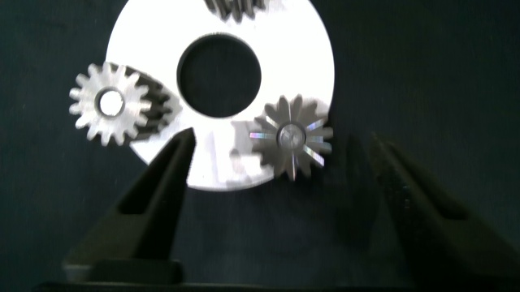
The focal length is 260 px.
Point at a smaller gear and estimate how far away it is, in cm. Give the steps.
Location: (289, 145)
Edges: (267, 104), (310, 162)
Span in the image = sqrt((310 - 267)^2 + (162 - 104)^2) = 72 px
Actual span ≈ 3.7 cm
Depth = focal length * actual span / span in the image = 260 * 3.7 / 72 = 13.4 cm
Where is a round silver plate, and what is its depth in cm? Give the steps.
Location: (159, 27)
Edges: (220, 19), (220, 190)
Span in the image = 190 - 19 = 171 px
Actual span ≈ 10.5 cm
Depth = focal length * actual span / span in the image = 260 * 10.5 / 171 = 16.0 cm
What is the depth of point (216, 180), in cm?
16.6
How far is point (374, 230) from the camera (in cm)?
17.3
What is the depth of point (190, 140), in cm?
11.8
